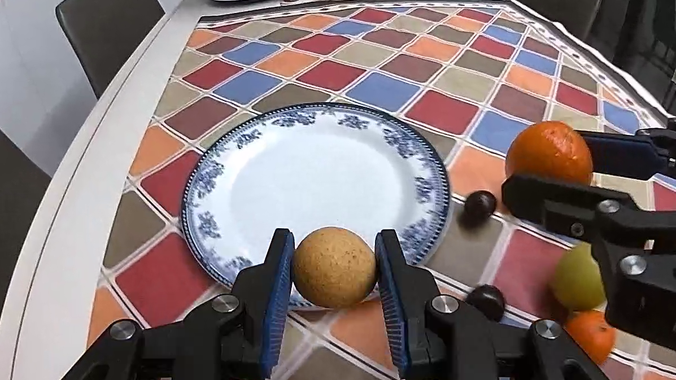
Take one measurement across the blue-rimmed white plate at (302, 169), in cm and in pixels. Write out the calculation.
Physical span ≈ 21.9 cm
Edges: (181, 205), (447, 173)
Apparent span = √((447 - 181)² + (205 - 173)²) = 268 px
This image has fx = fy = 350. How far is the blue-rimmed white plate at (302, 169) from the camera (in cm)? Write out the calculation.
Distance from the camera = focal length × physical span / apparent span = 350 × 21.9 / 268 = 28.6 cm
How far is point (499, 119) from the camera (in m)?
0.35
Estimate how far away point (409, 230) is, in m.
0.24
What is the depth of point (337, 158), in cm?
31.2
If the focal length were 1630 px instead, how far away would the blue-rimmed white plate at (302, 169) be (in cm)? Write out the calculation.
Distance from the camera = focal length × physical span / apparent span = 1630 × 21.9 / 268 = 133.2 cm
